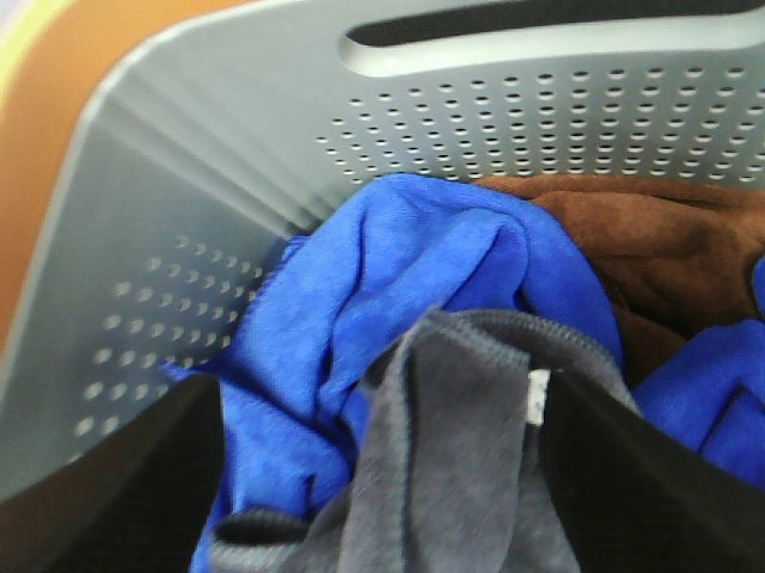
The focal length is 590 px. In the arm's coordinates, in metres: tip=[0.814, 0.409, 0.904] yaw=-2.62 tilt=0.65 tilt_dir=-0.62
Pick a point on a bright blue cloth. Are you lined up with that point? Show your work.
Bright blue cloth: pixel (396, 275)
Spot straight below the gripper: (409, 411)
Offset right in the image ≈ -0.022 m
Offset up in the image ≈ 0.048 m
Image right, in the arm's axes = (cos(yaw), sin(yaw)) = (cos(-2.62), sin(-2.62)) = (-0.867, -0.498)
Image up, in the arm's axes = (-sin(yaw), cos(yaw)) = (0.498, -0.867)
Move = offset right * image right + offset up * image up = -0.022 * (-0.867, -0.498) + 0.048 * (0.498, -0.867) = (0.043, -0.031) m
New position = tip + move = (0.814, 0.409) + (0.043, -0.031) = (0.857, 0.378) m
Length of the move = sqrt(0.043^2 + (-0.031)^2) = 0.053 m
Lined up (within 0.02 m)? 0.053 >= 0.02, so no
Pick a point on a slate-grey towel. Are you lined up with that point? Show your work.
Slate-grey towel: pixel (459, 458)
Spot straight below the gripper: (409, 411)
Offset right in the image ≈ 0.011 m
Offset up in the image ≈ -0.012 m
Image right, in the arm's axes = (cos(yaw), sin(yaw)) = (cos(-2.62), sin(-2.62)) = (-0.867, -0.498)
Image up, in the arm's axes = (-sin(yaw), cos(yaw)) = (0.498, -0.867)
Move = offset right * image right + offset up * image up = 0.011 * (-0.867, -0.498) + (-0.012) * (0.498, -0.867) = (-0.016, 0.005) m
New position = tip + move = (0.814, 0.409) + (-0.016, 0.005) = (0.798, 0.414) m
Length of the move = sqrt((-0.016)^2 + 0.005^2) = 0.017 m
Lined up (within 0.02 m)? 0.017 < 0.02, so yes
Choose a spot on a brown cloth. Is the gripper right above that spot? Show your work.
Brown cloth: pixel (646, 251)
Spot straight below the gripper: (409, 411)
Offset right in the image ≈ 0.071 m
Offset up in the image ≈ 0.059 m
Image right, in the arm's axes = (cos(yaw), sin(yaw)) = (cos(-2.62), sin(-2.62)) = (-0.867, -0.498)
Image up, in the arm's axes = (-sin(yaw), cos(yaw)) = (0.498, -0.867)
Move = offset right * image right + offset up * image up = 0.071 * (-0.867, -0.498) + 0.059 * (0.498, -0.867) = (-0.032, -0.087) m
New position = tip + move = (0.814, 0.409) + (-0.032, -0.087) = (0.782, 0.322) m
Length of the move = sqrt((-0.032)^2 + (-0.087)^2) = 0.093 m
Lined up (within 0.02 m)? 0.093 >= 0.02, so no
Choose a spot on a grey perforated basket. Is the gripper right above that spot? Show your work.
Grey perforated basket: pixel (226, 155)
Spot straight below the gripper: (409, 411)
Offset right in the image ≈ -0.074 m
Offset up in the image ≈ 0.086 m
Image right, in the arm's axes = (cos(yaw), sin(yaw)) = (cos(-2.62), sin(-2.62)) = (-0.867, -0.498)
Image up, in the arm's axes = (-sin(yaw), cos(yaw)) = (0.498, -0.867)
Move = offset right * image right + offset up * image up = -0.074 * (-0.867, -0.498) + 0.086 * (0.498, -0.867) = (0.107, -0.038) m
New position = tip + move = (0.814, 0.409) + (0.107, -0.038) = (0.921, 0.371) m
Length of the move = sqrt(0.107^2 + (-0.038)^2) = 0.114 m
Lined up (within 0.02 m)? 0.114 >= 0.02, so no
